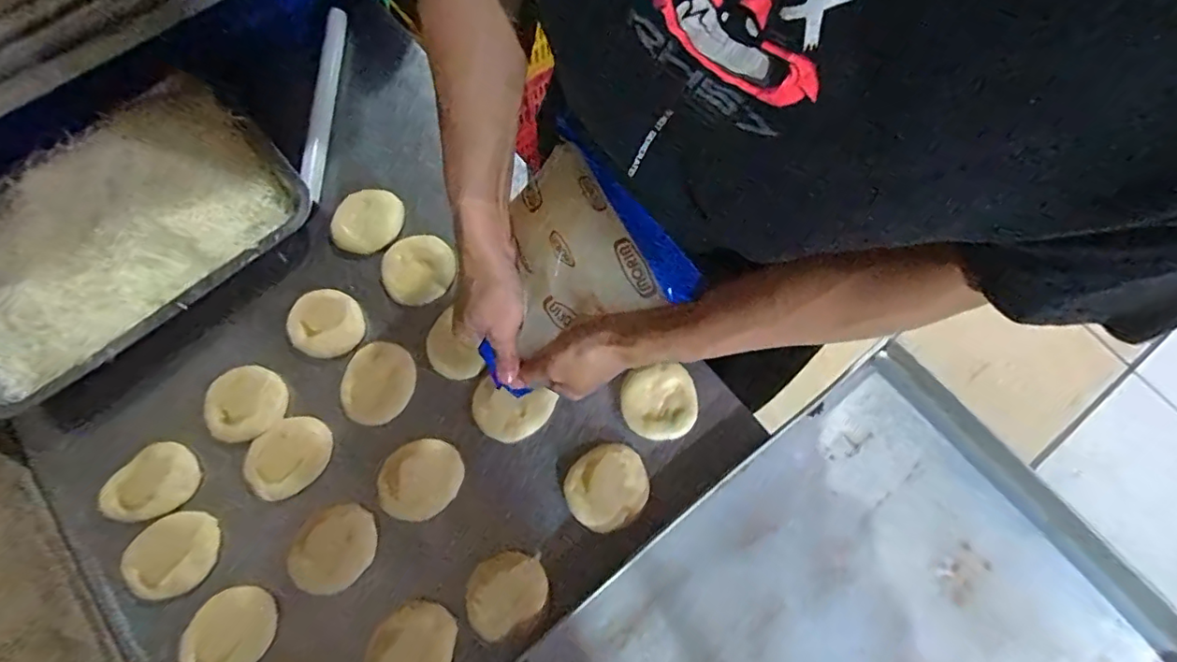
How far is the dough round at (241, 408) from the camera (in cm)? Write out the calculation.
Endpoints: (203, 404), (288, 404)
Physical size ≈ 8.1 cm
Size in the image = 288 − 203 = 85 px
Focal length ≈ 560 px
Depth = focal length × physical size / size in the image = 560 × 8.1 / 85 = 53.4 cm
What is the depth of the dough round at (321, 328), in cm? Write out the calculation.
Endpoints: (286, 323), (366, 323)
Physical size ≈ 8.0 cm
Size in the image = 366 − 286 = 80 px
Depth = focal length × physical size / size in the image = 560 × 8.0 / 80 = 56.0 cm
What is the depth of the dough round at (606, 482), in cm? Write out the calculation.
Endpoints: (604, 442), (604, 533)
Physical size ≈ 8.3 cm
Size in the image = 533 − 442 = 91 px
Depth = focal length × physical size / size in the image = 560 × 8.3 / 91 = 51.1 cm
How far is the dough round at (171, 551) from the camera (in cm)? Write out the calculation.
Endpoints: (122, 556), (218, 556)
Physical size ≈ 8.5 cm
Size in the image = 218 − 122 = 96 px
Depth = focal length × physical size / size in the image = 560 × 8.5 / 96 = 49.6 cm
